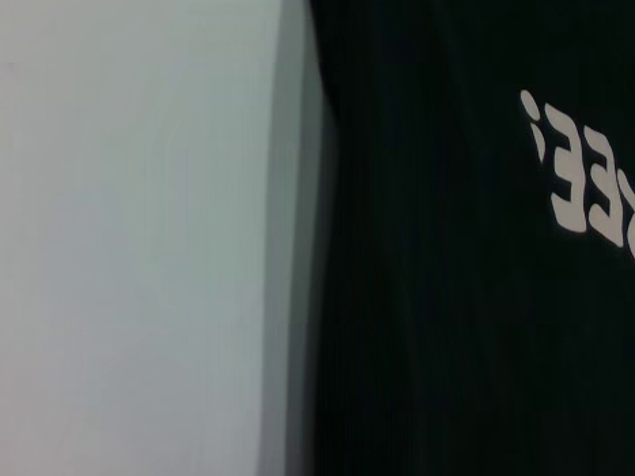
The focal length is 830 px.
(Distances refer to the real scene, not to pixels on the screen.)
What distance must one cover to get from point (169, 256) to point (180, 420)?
1.40 inches

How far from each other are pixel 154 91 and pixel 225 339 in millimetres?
60

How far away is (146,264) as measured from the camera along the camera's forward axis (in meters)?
0.176

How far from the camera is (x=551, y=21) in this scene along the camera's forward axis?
38.7 centimetres

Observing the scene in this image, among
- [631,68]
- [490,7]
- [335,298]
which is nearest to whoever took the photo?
[335,298]

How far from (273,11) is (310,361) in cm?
9.8

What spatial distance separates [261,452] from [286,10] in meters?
0.124

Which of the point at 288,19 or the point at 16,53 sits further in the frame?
the point at 288,19

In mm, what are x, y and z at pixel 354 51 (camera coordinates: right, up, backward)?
(11, 56, -246)

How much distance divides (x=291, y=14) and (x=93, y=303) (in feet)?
0.376

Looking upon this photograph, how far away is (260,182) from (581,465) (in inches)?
6.40

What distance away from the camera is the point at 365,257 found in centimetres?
22.4

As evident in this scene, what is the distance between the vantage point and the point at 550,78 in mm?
368

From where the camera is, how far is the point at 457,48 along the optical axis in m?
0.296

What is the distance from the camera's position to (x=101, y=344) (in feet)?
0.534

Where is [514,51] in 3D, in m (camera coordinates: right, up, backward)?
(0.080, 0.077, -0.345)

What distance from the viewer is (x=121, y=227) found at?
6.82 inches

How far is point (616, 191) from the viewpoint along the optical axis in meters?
0.398

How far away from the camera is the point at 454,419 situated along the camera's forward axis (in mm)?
233

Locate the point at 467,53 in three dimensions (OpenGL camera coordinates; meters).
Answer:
(0.054, 0.067, -0.305)

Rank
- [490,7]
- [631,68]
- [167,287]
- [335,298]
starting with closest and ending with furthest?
[167,287] < [335,298] < [490,7] < [631,68]

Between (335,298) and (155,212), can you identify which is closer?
(155,212)
